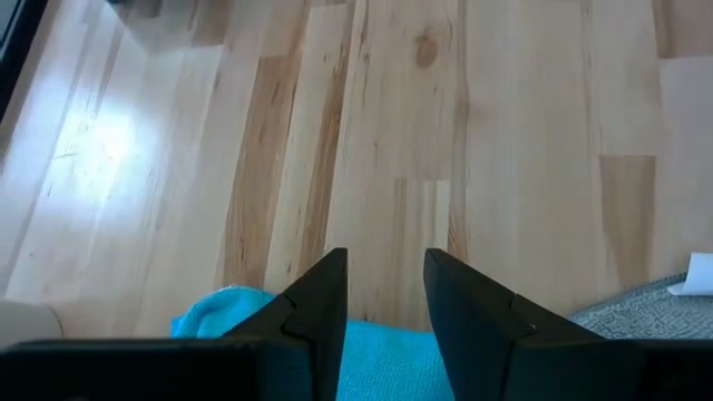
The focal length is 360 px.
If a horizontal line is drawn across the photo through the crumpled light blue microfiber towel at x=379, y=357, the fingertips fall above it.
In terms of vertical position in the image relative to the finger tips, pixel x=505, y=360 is further down.
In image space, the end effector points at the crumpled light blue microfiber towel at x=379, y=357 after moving down.
